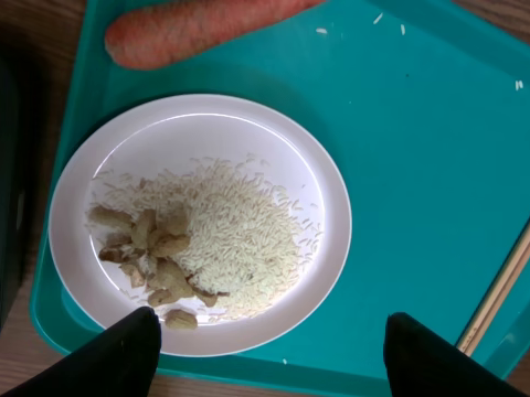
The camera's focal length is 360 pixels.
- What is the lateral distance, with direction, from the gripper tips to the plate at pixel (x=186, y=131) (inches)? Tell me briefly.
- Roughly 2.0 in left.
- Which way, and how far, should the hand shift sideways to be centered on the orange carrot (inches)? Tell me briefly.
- My estimate is 2.1 in left.
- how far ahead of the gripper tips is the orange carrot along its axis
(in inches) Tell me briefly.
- That'd be 4.6 in.
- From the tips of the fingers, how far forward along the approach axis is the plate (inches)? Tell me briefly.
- Roughly 5.5 in.
